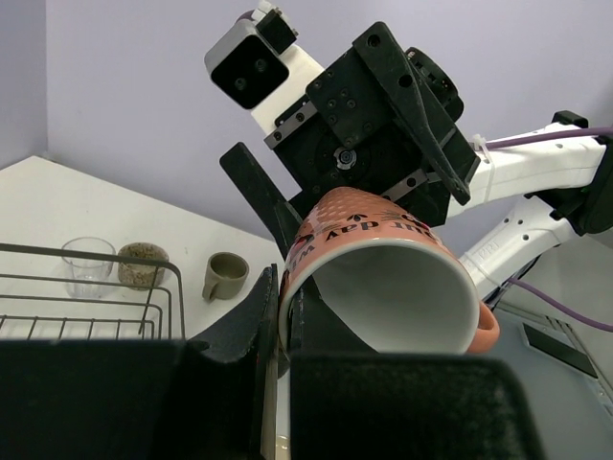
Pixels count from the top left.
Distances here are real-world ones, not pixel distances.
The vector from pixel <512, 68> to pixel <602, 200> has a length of 33.6 centimeters.
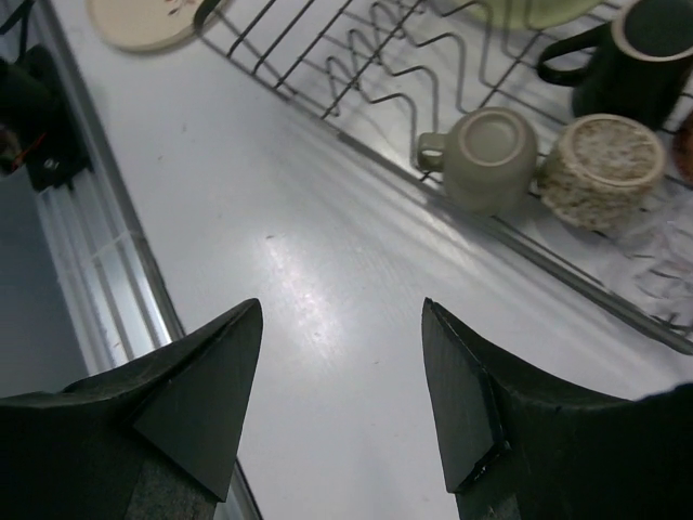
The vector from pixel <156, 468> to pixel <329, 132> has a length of 35.5 centimeters.
